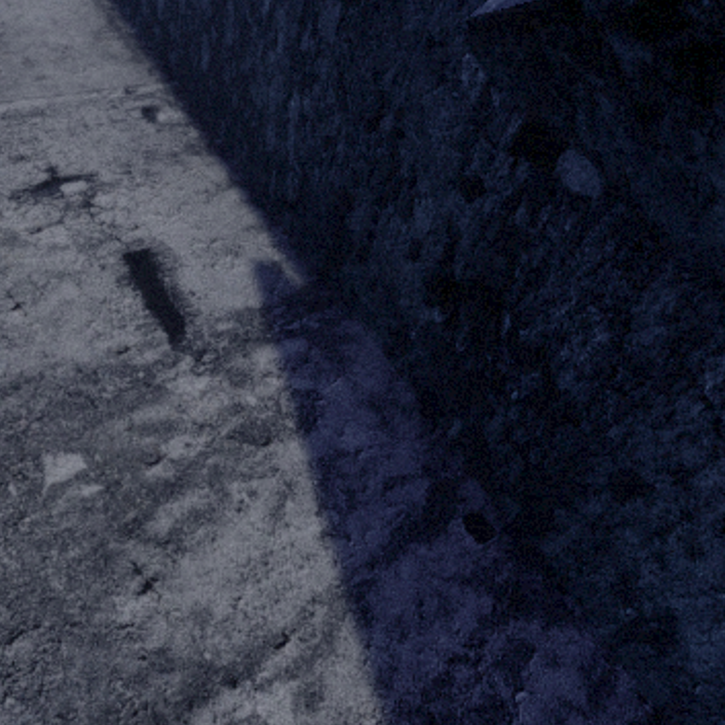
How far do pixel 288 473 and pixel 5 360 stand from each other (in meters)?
1.62

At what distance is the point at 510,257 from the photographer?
3016 millimetres

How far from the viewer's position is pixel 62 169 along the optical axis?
4.50m

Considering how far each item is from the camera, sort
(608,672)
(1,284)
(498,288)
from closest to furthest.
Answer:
(498,288) → (608,672) → (1,284)

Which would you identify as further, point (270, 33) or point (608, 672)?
point (270, 33)

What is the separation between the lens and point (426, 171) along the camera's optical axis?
3.26 metres

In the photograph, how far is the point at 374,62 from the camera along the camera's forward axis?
3.27m

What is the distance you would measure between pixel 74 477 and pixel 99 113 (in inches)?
118

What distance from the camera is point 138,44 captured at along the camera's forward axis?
18.4 feet

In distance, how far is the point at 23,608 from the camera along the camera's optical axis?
296 cm

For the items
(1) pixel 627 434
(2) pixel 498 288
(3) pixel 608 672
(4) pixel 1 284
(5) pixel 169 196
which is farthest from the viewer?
(5) pixel 169 196

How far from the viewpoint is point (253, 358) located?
3.98 meters

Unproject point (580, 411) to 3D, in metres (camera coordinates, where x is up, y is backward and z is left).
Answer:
(-0.21, -3.03, -1.00)

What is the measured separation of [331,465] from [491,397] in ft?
3.12

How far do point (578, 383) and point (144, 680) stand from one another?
7.34 feet

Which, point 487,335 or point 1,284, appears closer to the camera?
point 487,335

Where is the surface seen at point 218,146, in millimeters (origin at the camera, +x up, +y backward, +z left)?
(1711, -5049, 1128)

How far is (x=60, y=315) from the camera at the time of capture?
12.5 ft

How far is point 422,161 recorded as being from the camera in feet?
10.7

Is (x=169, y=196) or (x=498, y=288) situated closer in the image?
(x=498, y=288)

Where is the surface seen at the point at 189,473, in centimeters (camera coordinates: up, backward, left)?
(-55, -348, 88)

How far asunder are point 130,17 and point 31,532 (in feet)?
15.6

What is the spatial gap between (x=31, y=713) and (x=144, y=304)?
2.11 m
